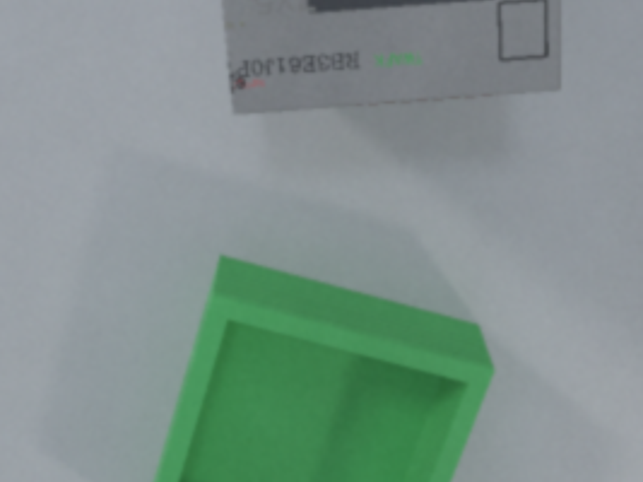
(1) Work out which of the spot at pixel x=514, y=80 and the tray at x=309, y=444 is closer to the camera.
Solution: spot at pixel x=514, y=80
(2) Where along the depth axis is the spot at pixel x=1, y=319, counting from the camera (mm)? No need to be exact.
Solution: 363
(3) Along the viewing direction, how far away is the spot at pixel x=456, y=408 (mm)? No need to be exact.
Solution: 346
(4) How far away does the spot at pixel x=331, y=191 sit from the point where this was shot (mm)? No need to be exact.
Solution: 348
(5) Tell me the distance from the viewpoint to the spot at pixel x=441, y=473. Give it in mm. No need to be exact.
Solution: 351
(6) How long would a straight line from the spot at pixel x=441, y=473 to the spot at pixel x=514, y=80 be (mm)? No need to be exact.
Solution: 150
(7) how far is it the tray at x=309, y=444 to the spot at pixel x=463, y=328
Give it in mm. No need to be exact.
Solution: 67
(8) The spot at pixel x=331, y=191 from the spot at pixel x=1, y=319, distance (mm)? No need to be exact.
Solution: 116
